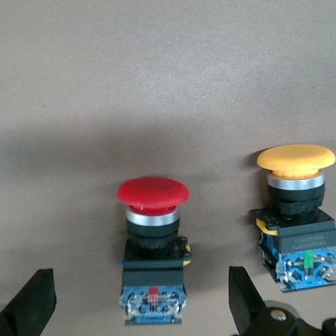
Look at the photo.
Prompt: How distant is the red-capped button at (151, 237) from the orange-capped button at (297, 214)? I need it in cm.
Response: 7.7 cm.

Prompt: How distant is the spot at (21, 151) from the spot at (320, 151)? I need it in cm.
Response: 16.3 cm.

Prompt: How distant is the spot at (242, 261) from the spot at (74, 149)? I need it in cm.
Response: 12.5 cm.

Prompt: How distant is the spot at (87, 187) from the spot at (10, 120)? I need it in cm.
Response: 5.7 cm.

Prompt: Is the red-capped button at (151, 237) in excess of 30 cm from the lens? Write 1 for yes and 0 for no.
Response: 0

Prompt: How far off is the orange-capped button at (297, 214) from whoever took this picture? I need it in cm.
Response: 15.7 cm.

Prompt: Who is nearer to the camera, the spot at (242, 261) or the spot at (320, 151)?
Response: The spot at (320, 151).

